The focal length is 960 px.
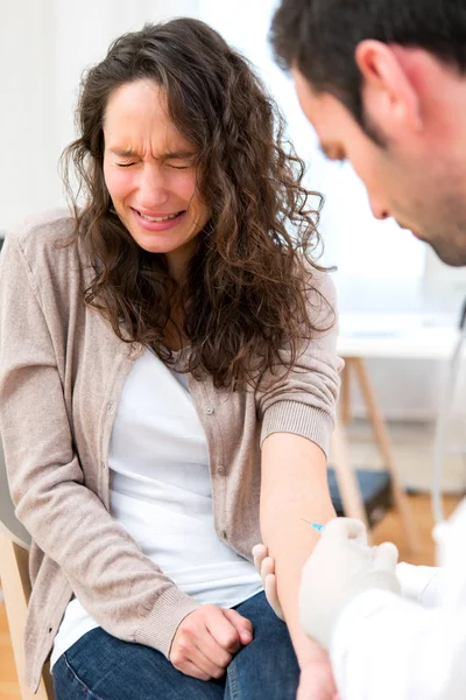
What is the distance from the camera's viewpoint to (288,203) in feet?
4.64

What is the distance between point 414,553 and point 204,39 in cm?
193

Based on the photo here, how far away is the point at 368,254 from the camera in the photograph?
3230 mm

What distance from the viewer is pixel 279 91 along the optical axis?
316 centimetres

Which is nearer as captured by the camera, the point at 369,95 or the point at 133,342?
the point at 369,95

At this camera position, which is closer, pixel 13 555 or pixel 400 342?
pixel 13 555

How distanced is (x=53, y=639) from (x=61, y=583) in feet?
0.24

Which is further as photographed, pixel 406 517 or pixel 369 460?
pixel 369 460

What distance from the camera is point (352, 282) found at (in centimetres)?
327

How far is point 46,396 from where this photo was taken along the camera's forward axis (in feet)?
4.26

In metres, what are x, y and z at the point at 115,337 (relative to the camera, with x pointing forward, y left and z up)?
(1.34, 0.16, 0.02)

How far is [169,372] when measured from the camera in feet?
4.42

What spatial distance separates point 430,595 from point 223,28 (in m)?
2.56

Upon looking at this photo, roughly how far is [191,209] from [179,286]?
0.13m

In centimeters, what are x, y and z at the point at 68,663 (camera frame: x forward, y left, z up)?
(118, 20, -38)

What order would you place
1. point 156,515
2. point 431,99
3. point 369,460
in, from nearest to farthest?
point 431,99, point 156,515, point 369,460

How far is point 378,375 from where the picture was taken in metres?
3.41

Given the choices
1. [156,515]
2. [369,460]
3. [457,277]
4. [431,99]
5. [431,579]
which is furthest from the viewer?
[369,460]

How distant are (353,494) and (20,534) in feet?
4.17

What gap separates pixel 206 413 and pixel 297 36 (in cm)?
62

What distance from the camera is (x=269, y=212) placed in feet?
4.54

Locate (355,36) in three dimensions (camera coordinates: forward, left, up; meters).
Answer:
(0.77, -0.10, 0.25)

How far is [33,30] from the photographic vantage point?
3.29 m
